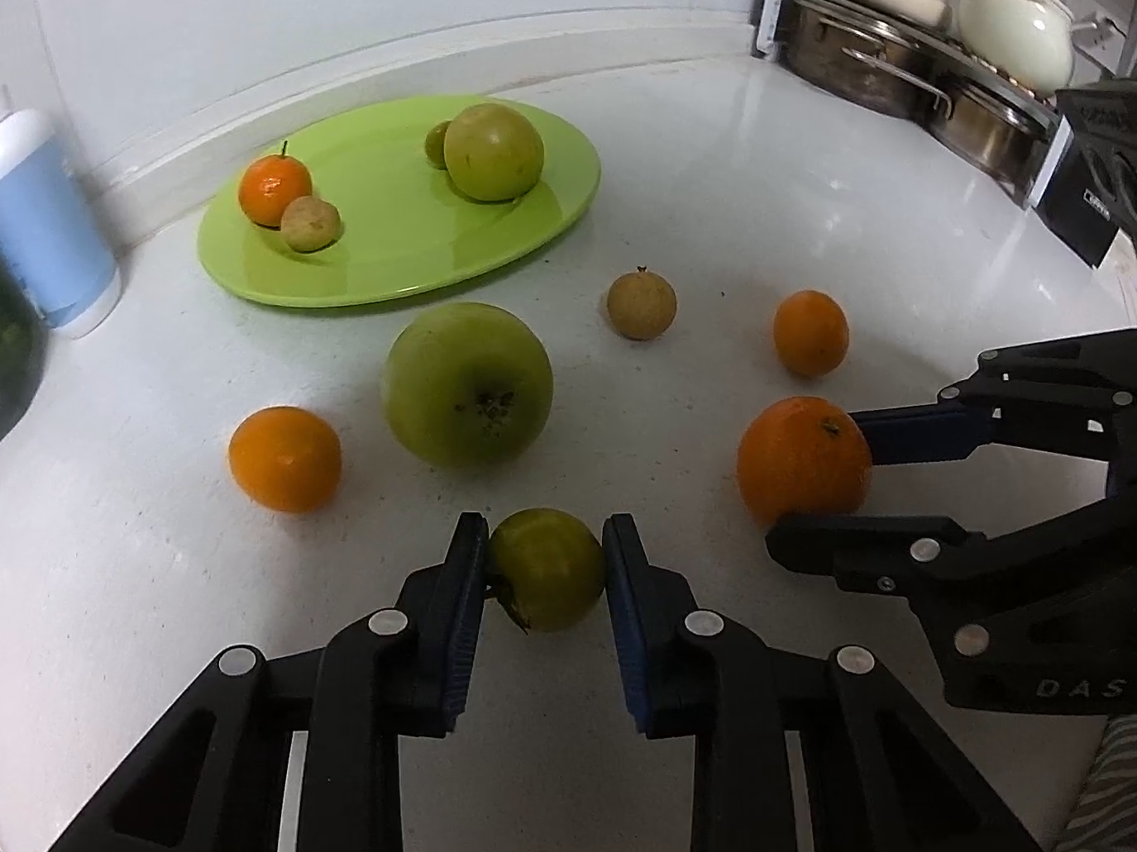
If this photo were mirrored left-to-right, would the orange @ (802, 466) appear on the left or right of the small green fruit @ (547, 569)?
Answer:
left
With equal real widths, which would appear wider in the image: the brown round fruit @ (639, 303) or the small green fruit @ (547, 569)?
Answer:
the small green fruit
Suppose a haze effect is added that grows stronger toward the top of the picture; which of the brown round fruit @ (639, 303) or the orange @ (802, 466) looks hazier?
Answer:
the brown round fruit
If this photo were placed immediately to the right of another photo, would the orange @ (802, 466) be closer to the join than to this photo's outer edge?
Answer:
no
